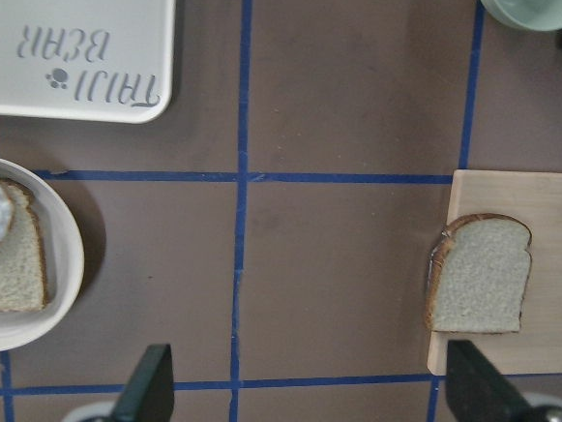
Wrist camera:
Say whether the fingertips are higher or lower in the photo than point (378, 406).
higher
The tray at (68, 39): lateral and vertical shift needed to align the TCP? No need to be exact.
0.20 m left; 0.17 m up
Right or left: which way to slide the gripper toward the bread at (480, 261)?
right
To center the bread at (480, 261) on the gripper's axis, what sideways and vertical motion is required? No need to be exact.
0.21 m right; 0.06 m down
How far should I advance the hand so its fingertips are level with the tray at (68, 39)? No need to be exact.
about 0.28 m
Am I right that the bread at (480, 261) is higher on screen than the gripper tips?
yes
